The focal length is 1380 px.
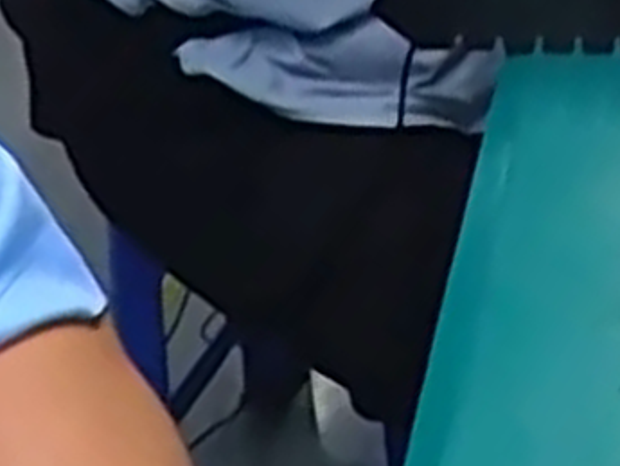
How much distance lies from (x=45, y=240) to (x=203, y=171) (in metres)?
0.568

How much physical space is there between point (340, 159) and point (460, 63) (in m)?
0.094

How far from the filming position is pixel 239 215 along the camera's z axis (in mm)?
935

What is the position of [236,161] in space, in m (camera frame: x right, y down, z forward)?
(-0.044, -0.045, 0.904)

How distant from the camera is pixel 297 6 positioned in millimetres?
847

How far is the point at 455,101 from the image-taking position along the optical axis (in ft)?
2.961

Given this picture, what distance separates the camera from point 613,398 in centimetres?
36.2

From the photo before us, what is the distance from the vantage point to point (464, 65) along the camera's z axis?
85.3 centimetres

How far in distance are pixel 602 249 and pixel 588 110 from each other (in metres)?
0.088

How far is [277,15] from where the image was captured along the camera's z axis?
0.856m

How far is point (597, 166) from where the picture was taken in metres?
0.457

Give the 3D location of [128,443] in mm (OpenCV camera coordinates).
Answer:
(-41, 48, 328)

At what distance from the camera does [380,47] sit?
874mm

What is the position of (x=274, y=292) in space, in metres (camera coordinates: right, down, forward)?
(-0.023, 0.041, 0.967)

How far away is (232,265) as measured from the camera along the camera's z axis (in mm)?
977

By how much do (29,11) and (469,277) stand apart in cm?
62.7
